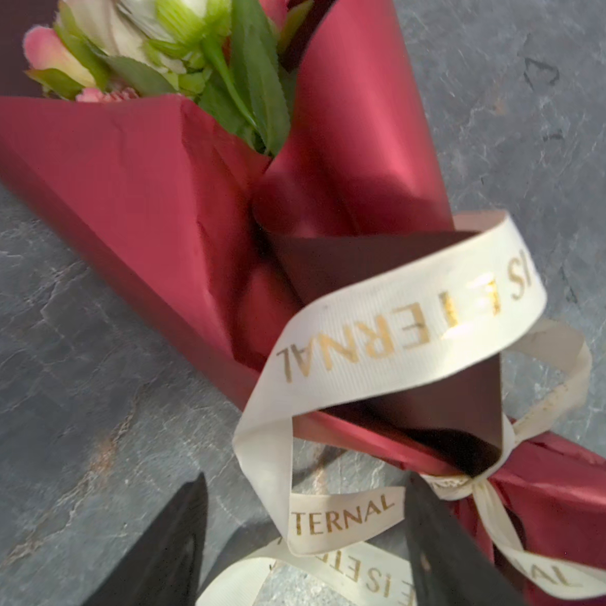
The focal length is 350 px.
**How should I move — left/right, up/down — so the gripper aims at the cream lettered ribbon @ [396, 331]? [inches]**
1 inch to the right, 2 inches up.

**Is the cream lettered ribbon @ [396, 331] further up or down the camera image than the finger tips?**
The cream lettered ribbon @ [396, 331] is further up in the camera image.

